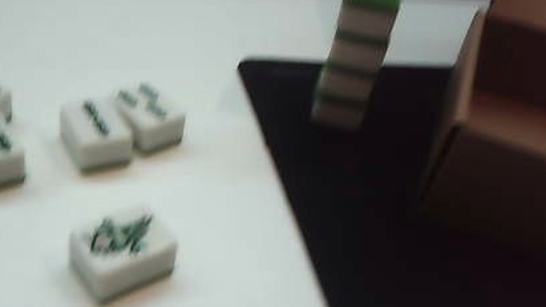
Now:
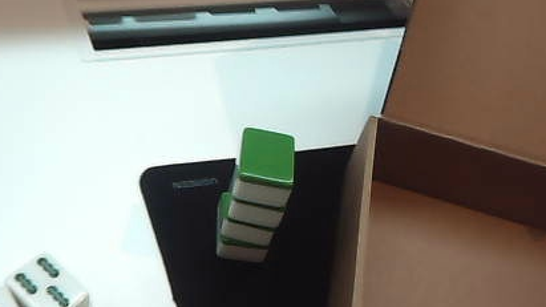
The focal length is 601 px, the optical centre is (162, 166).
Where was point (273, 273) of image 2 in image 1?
[368, 139]
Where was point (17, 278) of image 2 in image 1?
[120, 95]
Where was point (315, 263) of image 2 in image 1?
[413, 139]
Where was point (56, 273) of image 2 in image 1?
[156, 95]
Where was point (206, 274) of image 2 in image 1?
[300, 131]
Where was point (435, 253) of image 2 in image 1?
[544, 145]
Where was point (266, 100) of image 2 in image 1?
hidden
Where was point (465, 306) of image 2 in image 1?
out of view
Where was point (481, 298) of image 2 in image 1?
out of view
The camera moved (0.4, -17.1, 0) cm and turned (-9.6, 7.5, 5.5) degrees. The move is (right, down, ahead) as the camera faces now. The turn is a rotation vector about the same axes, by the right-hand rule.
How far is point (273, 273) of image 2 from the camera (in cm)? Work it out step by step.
Same point in image 1: (368, 139)
Lens distortion: small
Corrected for the turn = (368, 139) rotated by (9.6, -7.5, -5.5) degrees = (279, 23)
Disparity in y = 23 - 273 = -250 px
Pixels from centre = 23 - 166 = -143 px
Depth = (focal length * move down - pixels from centre * move ahead) / disparity = (601 * (-17.1) - (-143) * 0) / (-250) = (-10277.1 - 0) / (-250) = -10277.1 / (-250) = 41.1 cm
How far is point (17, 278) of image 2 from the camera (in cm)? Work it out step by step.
Same point in image 1: (120, 95)
Lens distortion: small
Corrected for the turn = (120, 95) rotated by (9.6, -7.5, -5.5) degrees = (25, -4)
Disparity in y = -4 - 278 = -282 px
Pixels from centre = -4 - 166 = -170 px
Depth = (focal length * move down - pixels from centre * move ahead) / disparity = (601 * (-17.1) - (-170) * 0) / (-282) = (-10277.1 - 0) / (-282) = -10277.1 / (-282) = 36.4 cm
